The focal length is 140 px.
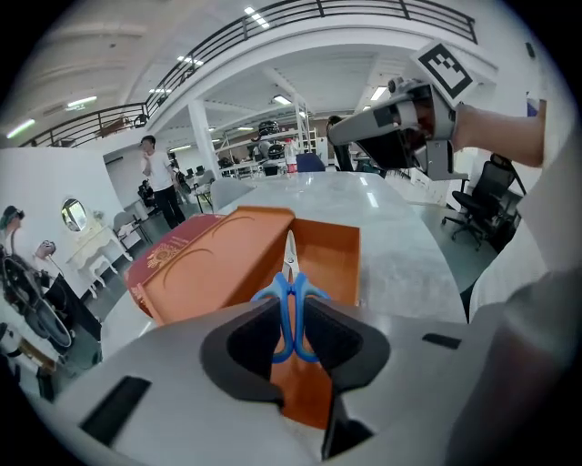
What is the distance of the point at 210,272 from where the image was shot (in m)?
0.157

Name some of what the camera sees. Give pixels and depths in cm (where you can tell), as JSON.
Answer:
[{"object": "orange box", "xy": [337, 254], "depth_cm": 24.0}, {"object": "blue scissors", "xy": [291, 272]}]

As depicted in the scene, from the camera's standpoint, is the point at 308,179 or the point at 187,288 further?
the point at 308,179

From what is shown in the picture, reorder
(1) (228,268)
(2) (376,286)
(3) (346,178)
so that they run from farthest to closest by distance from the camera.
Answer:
(3) (346,178)
(2) (376,286)
(1) (228,268)

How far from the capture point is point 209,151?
2310 millimetres

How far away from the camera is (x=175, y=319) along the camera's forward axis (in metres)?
0.103

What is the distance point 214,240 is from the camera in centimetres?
21.5

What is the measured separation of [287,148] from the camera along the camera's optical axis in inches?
27.08

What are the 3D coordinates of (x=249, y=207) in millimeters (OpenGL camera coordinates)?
(-89, 52, -285)

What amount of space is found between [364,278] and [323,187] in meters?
0.477

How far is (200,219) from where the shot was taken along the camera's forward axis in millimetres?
348

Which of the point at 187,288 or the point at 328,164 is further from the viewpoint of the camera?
the point at 328,164

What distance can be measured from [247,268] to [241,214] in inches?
6.08

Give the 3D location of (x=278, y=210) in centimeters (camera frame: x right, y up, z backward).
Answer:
(-2.3, 4.1, -25.7)

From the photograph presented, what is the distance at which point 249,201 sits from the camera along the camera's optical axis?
1.831 feet

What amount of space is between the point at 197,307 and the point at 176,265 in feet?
0.324

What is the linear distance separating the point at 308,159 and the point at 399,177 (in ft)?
15.091

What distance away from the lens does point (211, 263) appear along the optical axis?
171mm
